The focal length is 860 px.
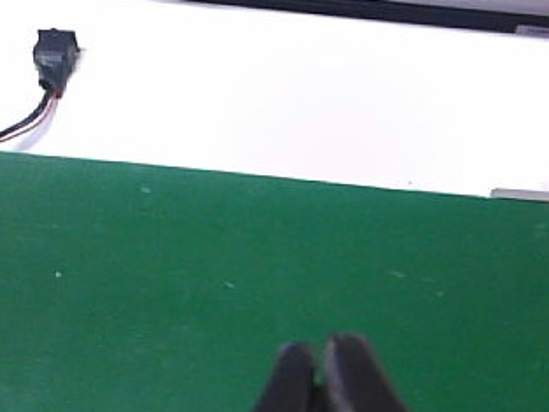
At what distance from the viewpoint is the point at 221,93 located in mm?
470

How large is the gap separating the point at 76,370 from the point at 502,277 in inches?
6.20

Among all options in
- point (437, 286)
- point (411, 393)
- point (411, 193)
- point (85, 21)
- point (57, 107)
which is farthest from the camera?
point (85, 21)

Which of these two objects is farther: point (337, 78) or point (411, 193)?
point (337, 78)

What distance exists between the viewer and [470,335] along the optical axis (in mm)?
309

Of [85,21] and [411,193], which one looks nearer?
[411,193]

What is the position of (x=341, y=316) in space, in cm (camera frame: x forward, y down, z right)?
(31.4, 4.0, 2.4)

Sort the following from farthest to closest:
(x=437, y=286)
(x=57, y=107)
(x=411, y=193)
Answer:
(x=57, y=107) → (x=411, y=193) → (x=437, y=286)

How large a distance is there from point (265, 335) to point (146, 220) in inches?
2.68

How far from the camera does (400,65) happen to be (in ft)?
1.584

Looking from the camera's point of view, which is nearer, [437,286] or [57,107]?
[437,286]

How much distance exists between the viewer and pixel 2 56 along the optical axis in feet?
1.599

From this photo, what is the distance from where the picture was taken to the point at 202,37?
496mm

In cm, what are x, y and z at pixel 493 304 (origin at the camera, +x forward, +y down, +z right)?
(31.6, 3.6, 8.1)

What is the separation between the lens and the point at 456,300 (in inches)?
12.48

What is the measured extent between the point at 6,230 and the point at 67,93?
0.151m

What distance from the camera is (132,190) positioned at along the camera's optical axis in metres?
0.347

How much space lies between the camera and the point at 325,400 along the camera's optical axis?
0.097 meters

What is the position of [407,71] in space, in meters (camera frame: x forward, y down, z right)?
(0.480, -0.076, 0.075)

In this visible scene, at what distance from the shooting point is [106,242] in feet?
1.093

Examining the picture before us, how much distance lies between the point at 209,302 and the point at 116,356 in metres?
0.037

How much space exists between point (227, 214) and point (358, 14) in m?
0.218

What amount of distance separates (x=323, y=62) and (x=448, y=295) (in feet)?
0.674
